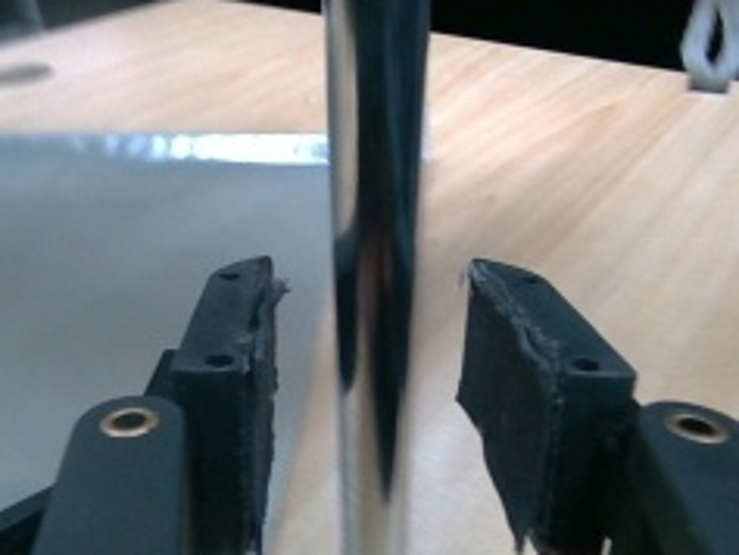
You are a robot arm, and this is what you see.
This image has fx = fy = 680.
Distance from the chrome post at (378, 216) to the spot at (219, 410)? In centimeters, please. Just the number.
3.2

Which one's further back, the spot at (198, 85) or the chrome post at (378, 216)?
spot at (198, 85)

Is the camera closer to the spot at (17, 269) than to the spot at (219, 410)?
no

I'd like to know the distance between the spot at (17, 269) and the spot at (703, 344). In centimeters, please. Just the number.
26.6

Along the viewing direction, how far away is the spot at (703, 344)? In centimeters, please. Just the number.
24.2

